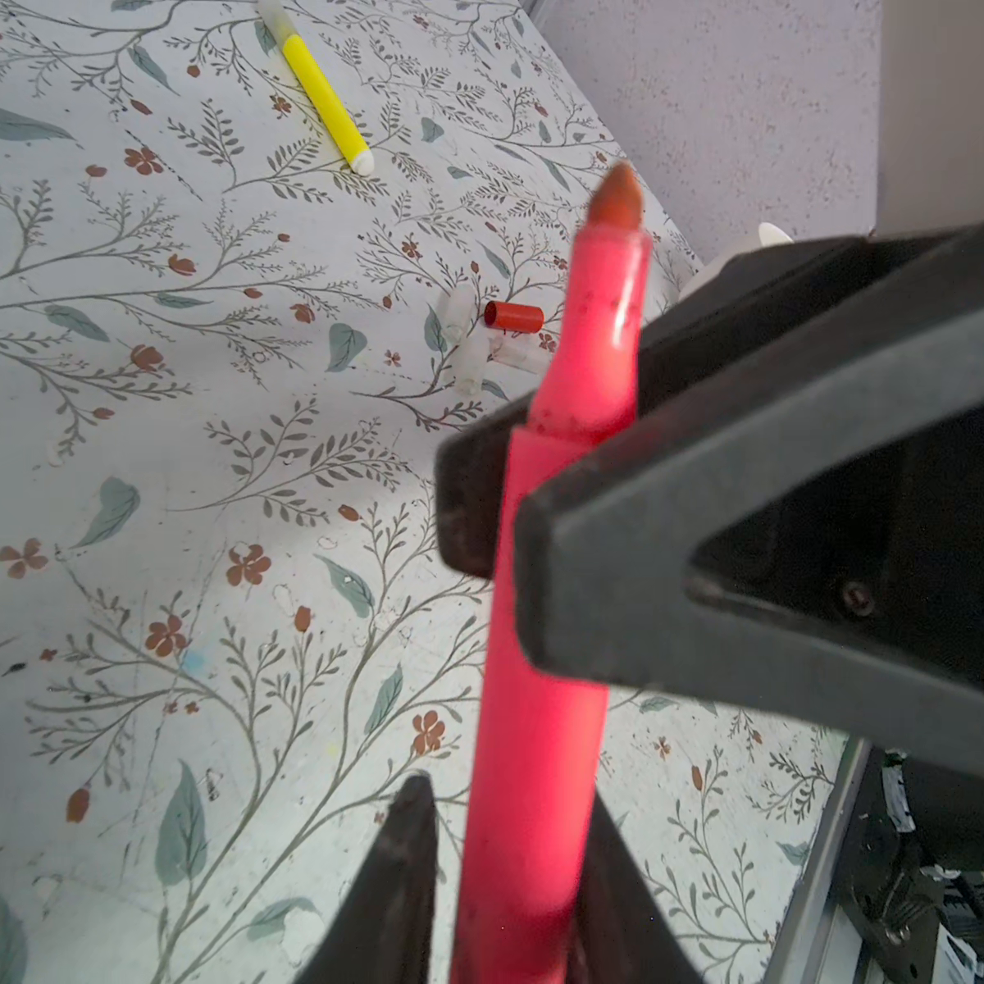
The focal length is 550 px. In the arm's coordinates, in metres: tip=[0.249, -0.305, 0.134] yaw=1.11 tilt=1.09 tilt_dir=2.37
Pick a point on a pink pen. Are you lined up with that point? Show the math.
Pink pen: pixel (598, 325)
Spot straight below the gripper: (301, 827)
Offset right in the image: about -0.024 m (measured in the arm's xy plane; from this camera angle, the point appears right of the landing spot)
Offset up in the image: about 0.038 m
Image right, in the arm's axes = (cos(yaw), sin(yaw)) = (cos(1.11), sin(1.11)) = (0.445, 0.896)
Image up, in the arm's axes = (-sin(yaw), cos(yaw)) = (-0.896, 0.445)
Move = offset right * image right + offset up * image up = -0.024 * (0.445, 0.896) + 0.038 * (-0.896, 0.445) = (-0.045, -0.005) m
Target = tip + move = (0.249, -0.305) + (-0.045, -0.005) = (0.204, -0.310) m
Distance to move = sqrt((-0.045)^2 + (-0.005)^2) = 0.045 m
Lined up (within 0.02 m)? 0.045 >= 0.02, so no
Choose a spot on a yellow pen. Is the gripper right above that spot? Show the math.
Yellow pen: pixel (325, 95)
Spot straight below the gripper: (301, 827)
Offset right in the image: about -0.056 m (measured in the arm's xy plane; from this camera angle, the point appears right of the landing spot)
Offset up in the image: about 0.375 m
Image right, in the arm's axes = (cos(yaw), sin(yaw)) = (cos(1.11), sin(1.11)) = (0.445, 0.896)
Image up, in the arm's axes = (-sin(yaw), cos(yaw)) = (-0.896, 0.445)
Move = offset right * image right + offset up * image up = -0.056 * (0.445, 0.896) + 0.375 * (-0.896, 0.445) = (-0.361, 0.117) m
Target = tip + move = (0.249, -0.305) + (-0.361, 0.117) = (-0.112, -0.188) m
Distance to move = sqrt((-0.361)^2 + 0.117^2) = 0.379 m
Lined up (within 0.02 m)? 0.379 >= 0.02, so no
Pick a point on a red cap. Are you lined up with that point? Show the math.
Red cap: pixel (516, 318)
Spot straight below the gripper: (301, 827)
Offset right in the image: about 0.084 m
Offset up in the image: about 0.266 m
Image right, in the arm's axes = (cos(yaw), sin(yaw)) = (cos(1.11), sin(1.11)) = (0.445, 0.896)
Image up, in the arm's axes = (-sin(yaw), cos(yaw)) = (-0.896, 0.445)
Move = offset right * image right + offset up * image up = 0.084 * (0.445, 0.896) + 0.266 * (-0.896, 0.445) = (-0.201, 0.194) m
Target = tip + move = (0.249, -0.305) + (-0.201, 0.194) = (0.048, -0.111) m
Distance to move = sqrt((-0.201)^2 + 0.194^2) = 0.279 m
Lined up (within 0.02 m)? 0.279 >= 0.02, so no
